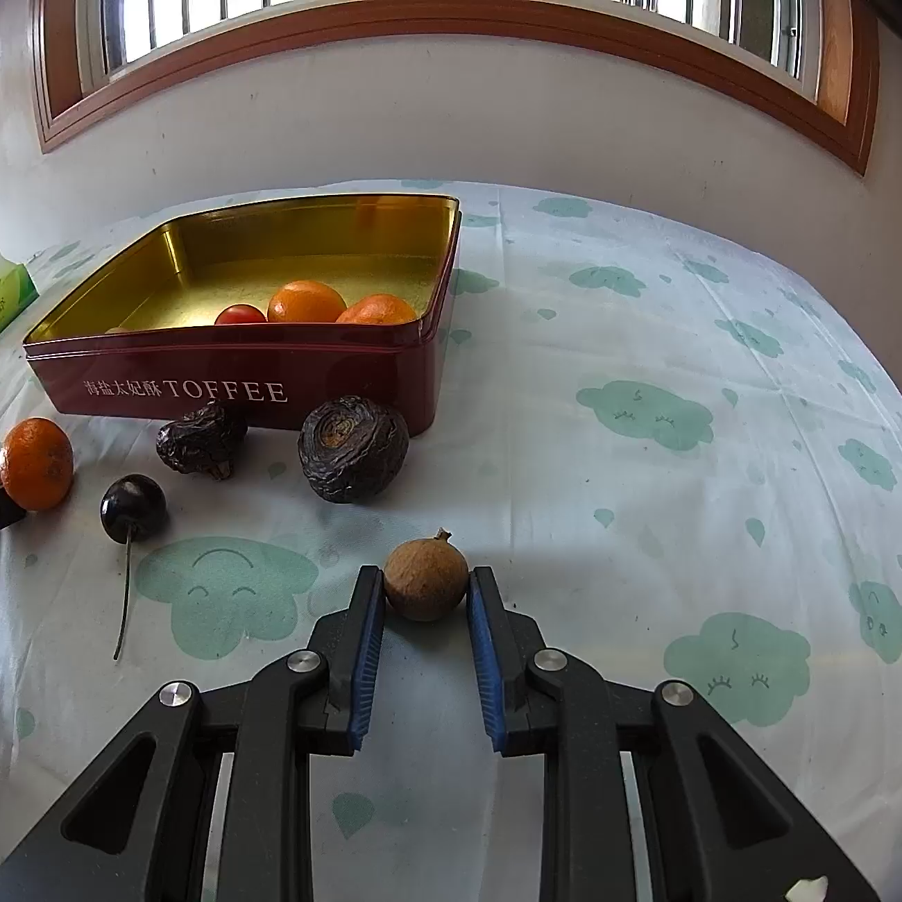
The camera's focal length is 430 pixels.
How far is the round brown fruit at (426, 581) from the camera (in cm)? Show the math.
Physical size ≈ 2.3 cm
Edges: (411, 540), (441, 618)
Apparent size = √((441 - 411)² + (618 - 540)²) = 84 px
Depth = focal length · physical size / apparent size = 430 · 2.3 / 84 = 11.8 cm
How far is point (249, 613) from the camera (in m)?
0.123
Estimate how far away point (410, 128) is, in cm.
45.8
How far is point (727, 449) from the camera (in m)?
0.168
